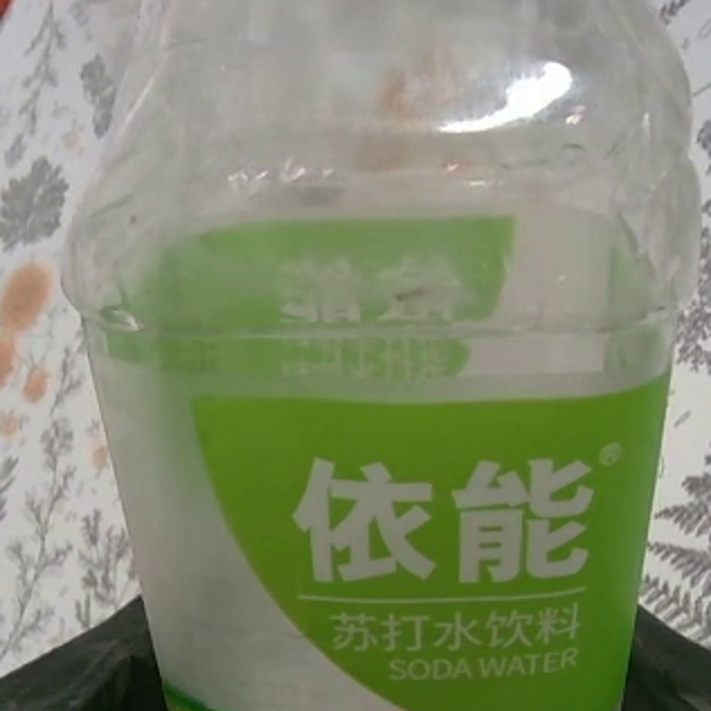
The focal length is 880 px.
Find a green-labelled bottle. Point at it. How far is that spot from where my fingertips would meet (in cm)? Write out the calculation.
Where the fingertips would meet: pixel (394, 579), depth ≈ 14.9 cm
Green-labelled bottle: pixel (397, 491), depth ≈ 7.4 cm
Forward = object depth − fingertip depth = 7.4 − 14.9 = -7.5 cm
Right of the fingertips ≈ 0.0 cm
Down from the fingertips ≈ -1.7 cm
Total distance = √(forward² + right² + down²) = √((-7.5)² + 0.0² + (-1.7)²) = 7.7 cm
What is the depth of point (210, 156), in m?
0.07
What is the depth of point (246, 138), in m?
0.07
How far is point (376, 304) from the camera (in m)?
0.07
